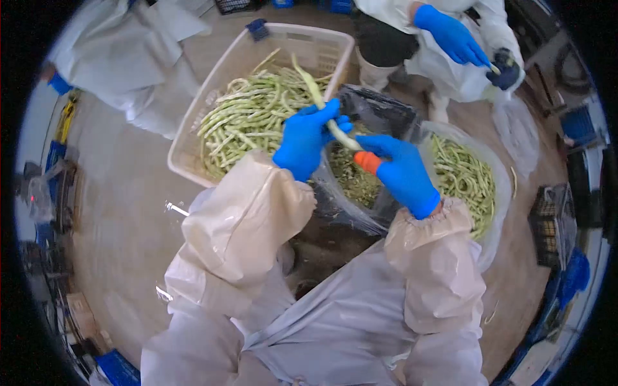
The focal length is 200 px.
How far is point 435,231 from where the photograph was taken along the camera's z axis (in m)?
0.198

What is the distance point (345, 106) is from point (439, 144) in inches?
16.62

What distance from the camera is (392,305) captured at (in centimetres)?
32.7

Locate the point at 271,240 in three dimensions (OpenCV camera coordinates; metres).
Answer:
(-0.055, 0.058, 0.243)

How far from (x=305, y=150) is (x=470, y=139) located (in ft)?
2.561

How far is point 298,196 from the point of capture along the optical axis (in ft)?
0.759

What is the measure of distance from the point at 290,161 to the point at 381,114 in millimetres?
500

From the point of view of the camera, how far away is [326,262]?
2.472 ft

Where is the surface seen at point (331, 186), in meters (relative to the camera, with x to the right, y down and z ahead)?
(0.045, -0.022, 0.524)

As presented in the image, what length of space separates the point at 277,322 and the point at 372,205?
0.482 m

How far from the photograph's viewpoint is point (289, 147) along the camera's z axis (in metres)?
0.246

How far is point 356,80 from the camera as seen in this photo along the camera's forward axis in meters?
0.713

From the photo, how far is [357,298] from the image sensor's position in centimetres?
35.2

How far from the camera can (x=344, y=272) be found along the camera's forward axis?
41.3cm

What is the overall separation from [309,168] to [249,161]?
0.082 meters

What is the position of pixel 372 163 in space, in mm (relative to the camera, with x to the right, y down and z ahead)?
(79, -42, 257)

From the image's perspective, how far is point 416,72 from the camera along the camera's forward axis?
51.2 centimetres
